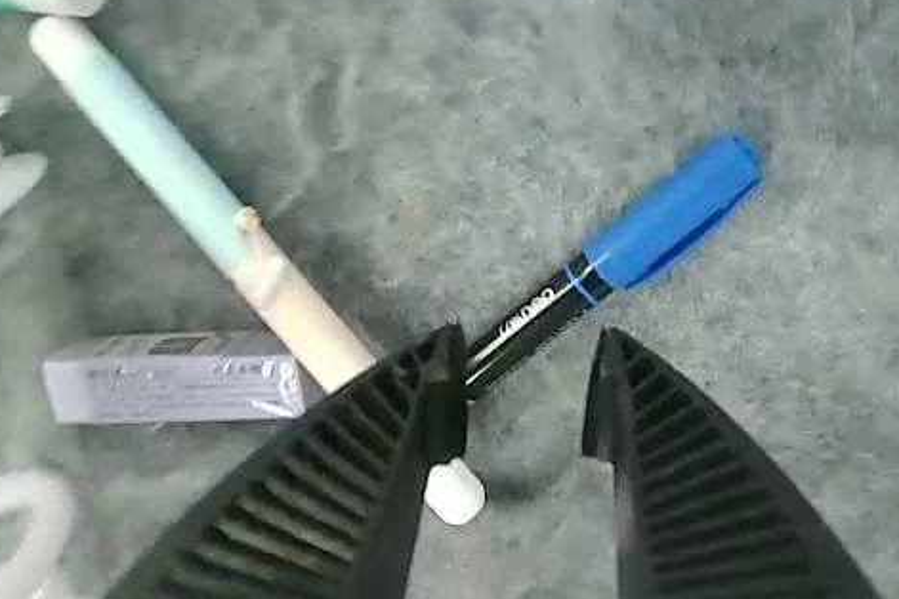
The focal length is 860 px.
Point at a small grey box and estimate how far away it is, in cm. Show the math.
Location: (168, 378)
Opposite edges: (45, 382), (304, 373)
Apparent span = sqrt((304 - 45)^2 + (382 - 373)^2) = 259 px
Actual span ≈ 6.1 cm
Distance = focal length * actual span / apparent span = 860 * 6.1 / 259 = 20.3 cm
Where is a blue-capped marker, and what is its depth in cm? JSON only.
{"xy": [665, 220], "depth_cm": 18.0}
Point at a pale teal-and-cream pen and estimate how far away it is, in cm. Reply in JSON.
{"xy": [161, 142], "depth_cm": 19.1}
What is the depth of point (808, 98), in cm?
18.3
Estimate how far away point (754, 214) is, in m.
0.188
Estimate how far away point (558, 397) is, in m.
0.199
